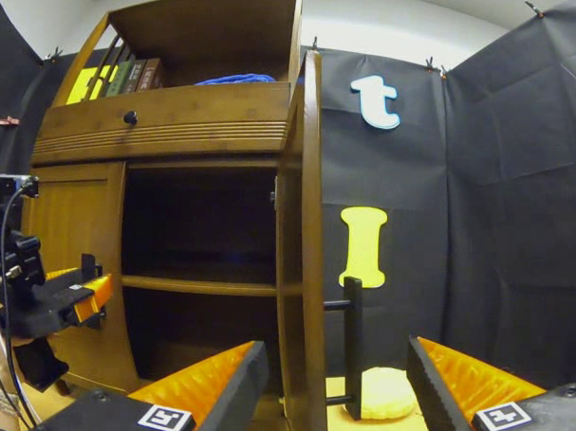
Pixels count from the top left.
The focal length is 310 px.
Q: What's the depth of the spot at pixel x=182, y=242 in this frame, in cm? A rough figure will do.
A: 91
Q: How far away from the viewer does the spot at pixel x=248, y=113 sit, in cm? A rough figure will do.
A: 50
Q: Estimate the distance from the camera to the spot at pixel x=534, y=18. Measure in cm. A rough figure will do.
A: 62
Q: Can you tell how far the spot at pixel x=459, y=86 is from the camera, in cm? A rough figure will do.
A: 110
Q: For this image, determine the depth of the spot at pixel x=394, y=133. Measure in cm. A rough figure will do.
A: 119
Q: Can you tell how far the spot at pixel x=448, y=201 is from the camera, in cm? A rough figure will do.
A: 113
